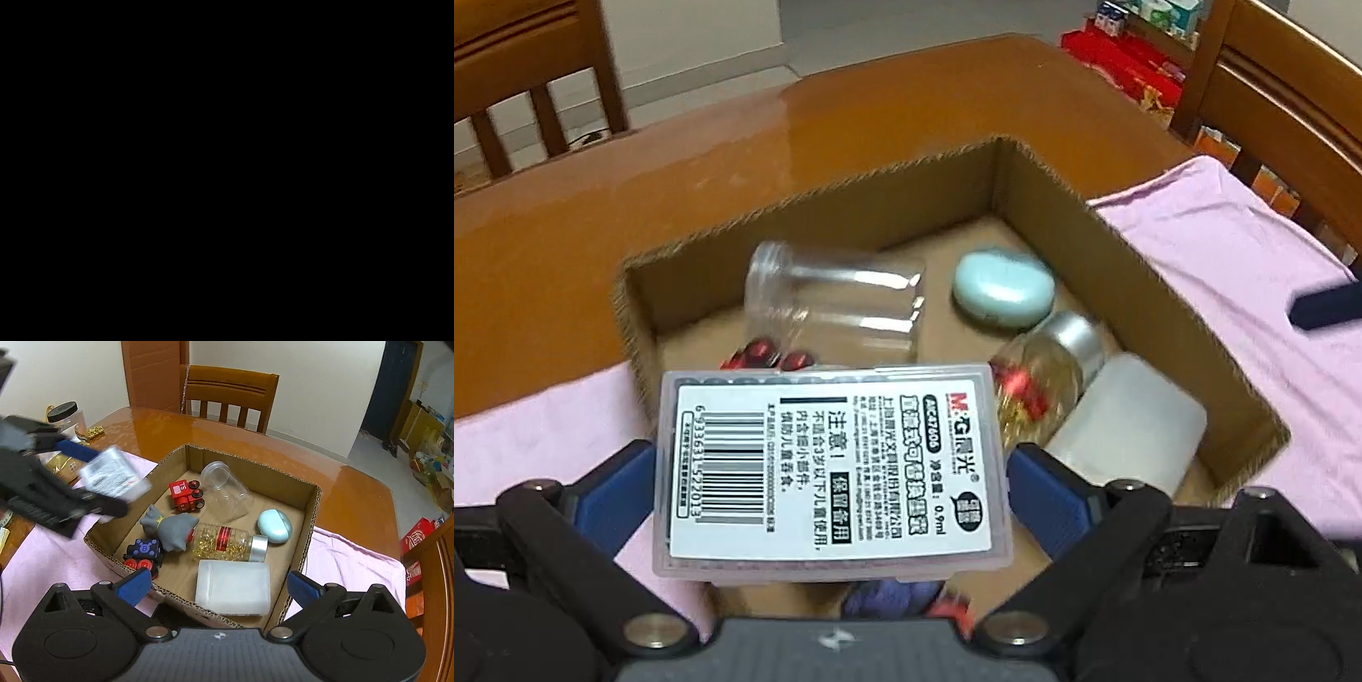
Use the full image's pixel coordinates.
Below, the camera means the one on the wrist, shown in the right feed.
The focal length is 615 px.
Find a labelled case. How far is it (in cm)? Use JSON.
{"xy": [835, 468], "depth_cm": 13.8}
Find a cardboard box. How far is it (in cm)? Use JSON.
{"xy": [1155, 279], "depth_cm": 27.6}
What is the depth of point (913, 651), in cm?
5.7
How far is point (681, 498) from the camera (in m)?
0.135
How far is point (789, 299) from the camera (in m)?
0.306
